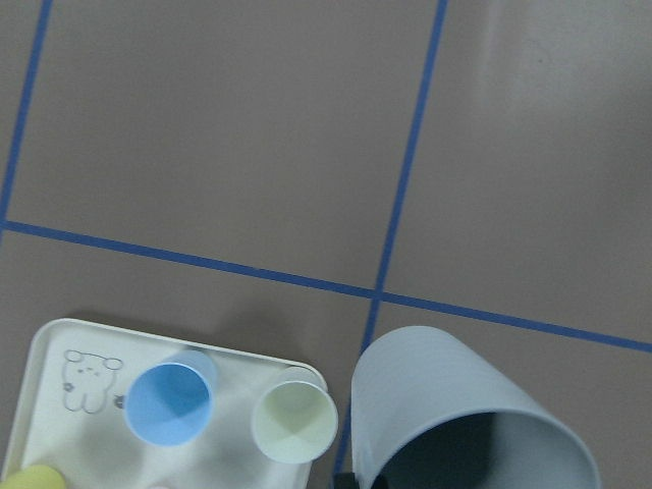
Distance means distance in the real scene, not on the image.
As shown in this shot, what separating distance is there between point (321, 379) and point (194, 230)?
0.201 m

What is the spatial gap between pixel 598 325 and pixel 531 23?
329mm

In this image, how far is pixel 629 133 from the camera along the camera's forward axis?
50.7 centimetres

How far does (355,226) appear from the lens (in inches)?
19.41

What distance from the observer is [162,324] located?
19.03 inches

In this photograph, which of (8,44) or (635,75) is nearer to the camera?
(8,44)

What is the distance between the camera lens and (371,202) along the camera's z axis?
1.617ft

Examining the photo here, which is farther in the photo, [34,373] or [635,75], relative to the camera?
[635,75]

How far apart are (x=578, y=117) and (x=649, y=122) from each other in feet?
0.264

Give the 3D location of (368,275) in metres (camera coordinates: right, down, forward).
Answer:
(0.044, 0.030, 0.496)

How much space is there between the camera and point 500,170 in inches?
19.71

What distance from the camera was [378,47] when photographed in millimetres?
488

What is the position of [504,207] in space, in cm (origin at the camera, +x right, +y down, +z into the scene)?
(18.9, -4.2, 50.2)

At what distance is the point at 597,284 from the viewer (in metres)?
0.509

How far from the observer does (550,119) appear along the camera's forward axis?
50.1 centimetres

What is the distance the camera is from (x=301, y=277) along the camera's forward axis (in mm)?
489

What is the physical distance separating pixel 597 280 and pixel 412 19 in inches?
13.37

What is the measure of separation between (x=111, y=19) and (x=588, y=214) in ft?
1.752

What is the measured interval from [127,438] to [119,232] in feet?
0.688

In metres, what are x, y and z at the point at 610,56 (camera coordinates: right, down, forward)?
(0.303, -0.204, 0.503)
